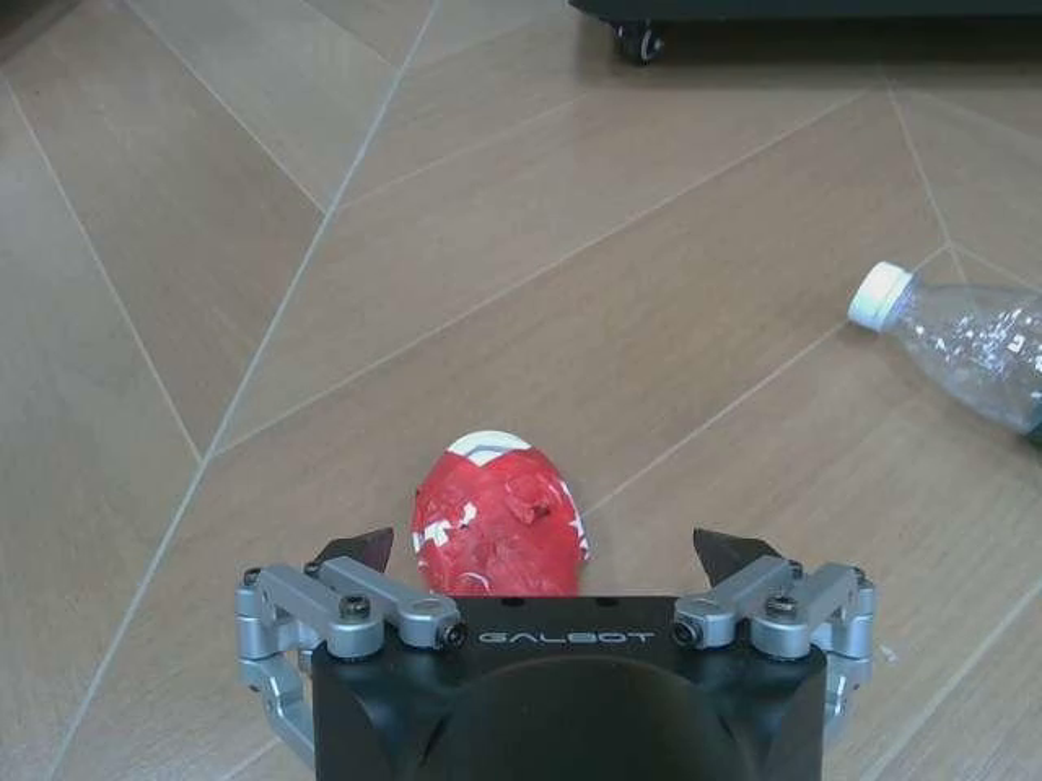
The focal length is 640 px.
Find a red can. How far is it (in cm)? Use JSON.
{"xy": [497, 513], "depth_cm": 25.5}
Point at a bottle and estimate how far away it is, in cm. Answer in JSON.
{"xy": [963, 332], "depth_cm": 29.8}
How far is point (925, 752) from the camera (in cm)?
23.0
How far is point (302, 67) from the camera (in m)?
0.571
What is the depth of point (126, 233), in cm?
44.1
